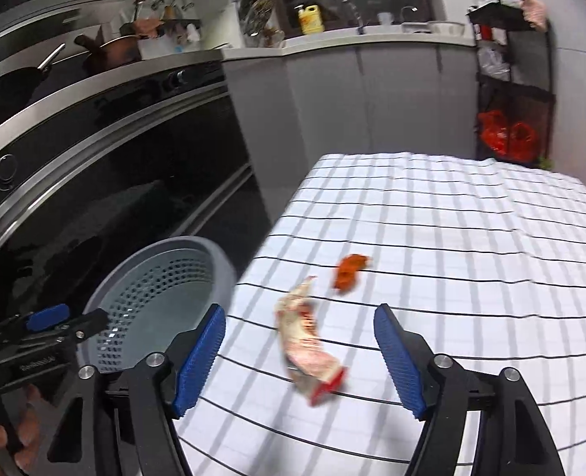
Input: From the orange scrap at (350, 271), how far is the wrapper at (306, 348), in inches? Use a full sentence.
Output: Measured point to point, the orange scrap at (350, 271) and the wrapper at (306, 348) are 4.0 in apart.
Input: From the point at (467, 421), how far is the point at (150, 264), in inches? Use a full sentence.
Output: Measured point to point, the point at (467, 421) and the point at (150, 264) are 18.8 in apart.
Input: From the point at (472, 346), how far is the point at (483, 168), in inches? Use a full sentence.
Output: Measured point to point, the point at (472, 346) and the point at (483, 168) are 16.1 in apart.
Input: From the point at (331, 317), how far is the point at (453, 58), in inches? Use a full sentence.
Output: Measured point to point, the point at (331, 317) and the point at (453, 58) are 45.6 in apart.
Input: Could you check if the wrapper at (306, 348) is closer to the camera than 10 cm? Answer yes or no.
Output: No
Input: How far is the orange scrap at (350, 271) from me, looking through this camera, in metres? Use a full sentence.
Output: In this image, the depth of the orange scrap at (350, 271) is roughly 0.259 m.
